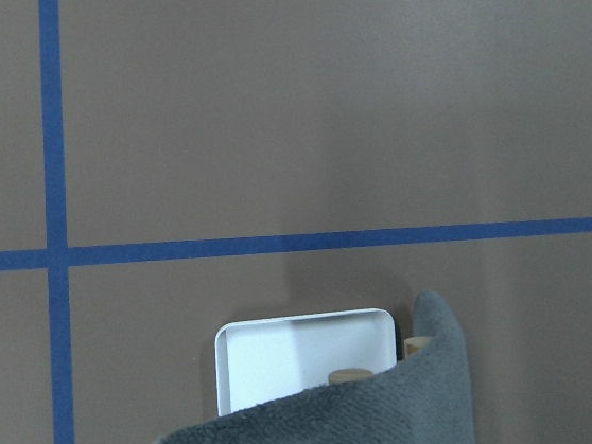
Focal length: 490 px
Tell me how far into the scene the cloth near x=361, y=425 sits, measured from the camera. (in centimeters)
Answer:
16.7 centimeters
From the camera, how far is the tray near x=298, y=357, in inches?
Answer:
11.2 inches
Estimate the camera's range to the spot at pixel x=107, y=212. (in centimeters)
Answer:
26.8 centimeters
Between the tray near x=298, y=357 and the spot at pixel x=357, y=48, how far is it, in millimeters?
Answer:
190 millimeters
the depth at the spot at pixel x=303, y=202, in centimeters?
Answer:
29.2 centimeters
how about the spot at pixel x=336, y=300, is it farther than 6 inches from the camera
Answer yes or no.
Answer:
Yes
